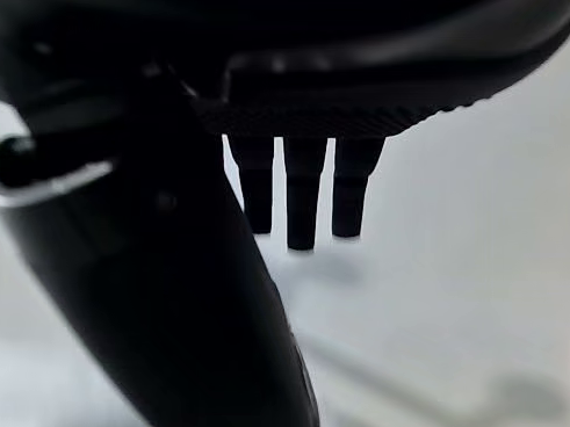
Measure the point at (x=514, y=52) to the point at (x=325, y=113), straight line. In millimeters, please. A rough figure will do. Best guess: 42 millimetres.
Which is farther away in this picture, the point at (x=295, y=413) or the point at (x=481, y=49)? The farther one is the point at (x=295, y=413).
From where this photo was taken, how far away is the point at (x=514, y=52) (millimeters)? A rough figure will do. 77 millimetres or so.
